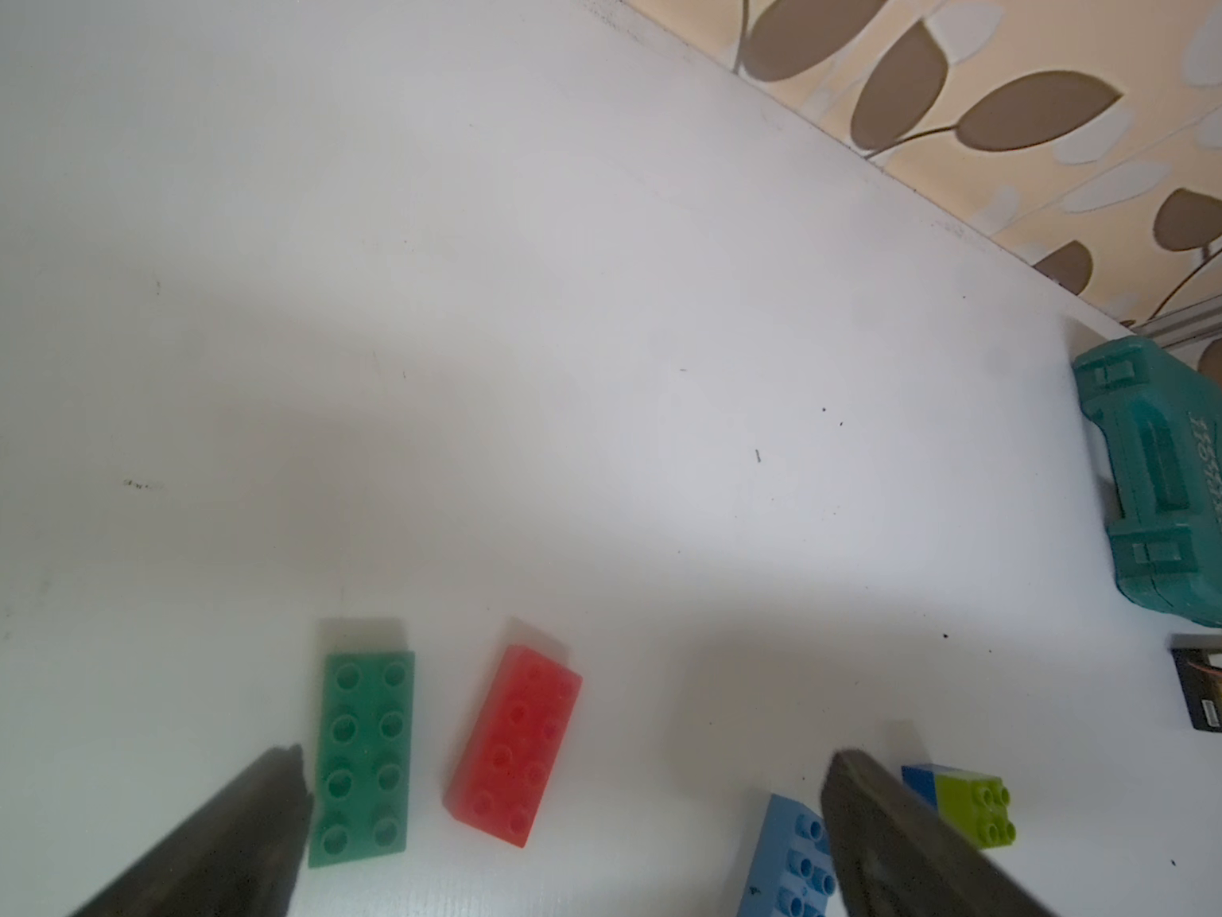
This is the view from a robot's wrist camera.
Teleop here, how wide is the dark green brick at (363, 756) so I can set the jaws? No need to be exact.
3 cm

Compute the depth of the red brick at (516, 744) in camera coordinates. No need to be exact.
21 cm

